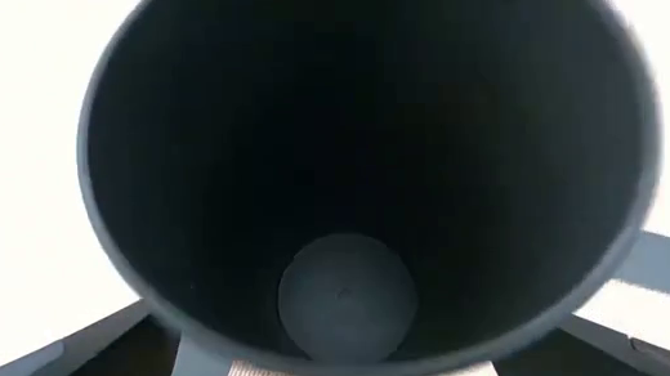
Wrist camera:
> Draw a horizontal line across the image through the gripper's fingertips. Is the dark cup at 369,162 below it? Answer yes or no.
No.
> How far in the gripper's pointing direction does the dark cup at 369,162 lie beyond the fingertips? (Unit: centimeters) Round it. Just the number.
3
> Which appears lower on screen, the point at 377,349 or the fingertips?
The point at 377,349.
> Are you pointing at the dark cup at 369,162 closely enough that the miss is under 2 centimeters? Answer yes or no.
No.
